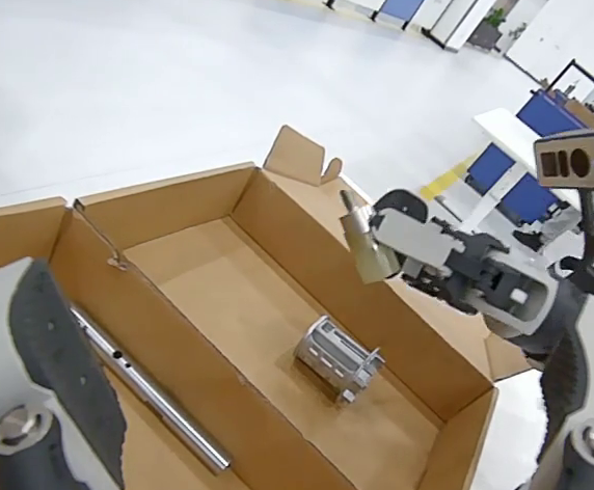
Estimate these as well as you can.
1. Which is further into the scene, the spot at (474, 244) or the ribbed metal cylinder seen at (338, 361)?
The ribbed metal cylinder seen at (338, 361).
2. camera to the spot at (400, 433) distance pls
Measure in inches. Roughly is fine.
Around 17 inches.
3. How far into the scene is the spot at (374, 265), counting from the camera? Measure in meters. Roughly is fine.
Around 0.30 meters.
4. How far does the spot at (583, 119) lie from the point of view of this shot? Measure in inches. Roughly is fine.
Around 129 inches.
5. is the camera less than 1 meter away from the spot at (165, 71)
No.
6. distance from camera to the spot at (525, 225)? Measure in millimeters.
Around 3314 millimeters.
